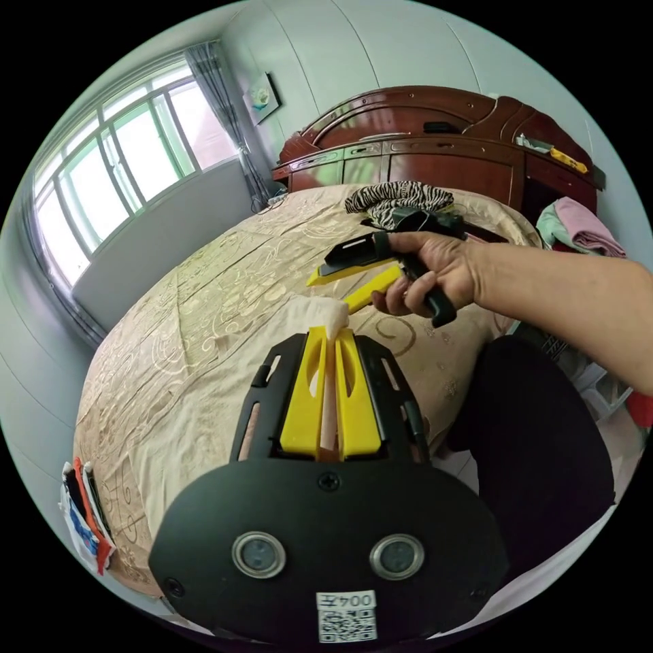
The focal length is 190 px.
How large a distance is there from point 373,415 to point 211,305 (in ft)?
2.48

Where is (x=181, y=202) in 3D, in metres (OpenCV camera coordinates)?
(-1.814, -1.576, 1.565)

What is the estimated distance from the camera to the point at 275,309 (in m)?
0.49

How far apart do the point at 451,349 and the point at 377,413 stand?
30.3cm

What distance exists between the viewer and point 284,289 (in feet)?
1.80

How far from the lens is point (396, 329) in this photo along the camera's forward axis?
35.2 centimetres

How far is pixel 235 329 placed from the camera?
49.9cm

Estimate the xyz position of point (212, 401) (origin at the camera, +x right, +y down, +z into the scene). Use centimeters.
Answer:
(-25.5, 14.8, 35.3)

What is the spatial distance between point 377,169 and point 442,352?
3.844ft

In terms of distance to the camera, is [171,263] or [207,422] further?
[171,263]

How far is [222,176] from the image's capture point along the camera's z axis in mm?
1723

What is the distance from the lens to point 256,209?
2196mm

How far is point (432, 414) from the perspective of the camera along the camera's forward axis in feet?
0.86

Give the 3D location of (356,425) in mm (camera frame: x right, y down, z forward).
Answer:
(10, 36, 69)

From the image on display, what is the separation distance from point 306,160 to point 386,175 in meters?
0.92

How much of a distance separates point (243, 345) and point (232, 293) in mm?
312

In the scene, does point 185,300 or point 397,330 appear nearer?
point 397,330

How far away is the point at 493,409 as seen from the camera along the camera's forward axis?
0.25 metres

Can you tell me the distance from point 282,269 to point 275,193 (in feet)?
7.37

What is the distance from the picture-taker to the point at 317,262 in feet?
2.05

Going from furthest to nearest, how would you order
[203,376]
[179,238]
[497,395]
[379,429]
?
[179,238] → [203,376] → [497,395] → [379,429]

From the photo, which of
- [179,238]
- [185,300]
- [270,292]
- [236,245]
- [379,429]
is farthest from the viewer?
[179,238]
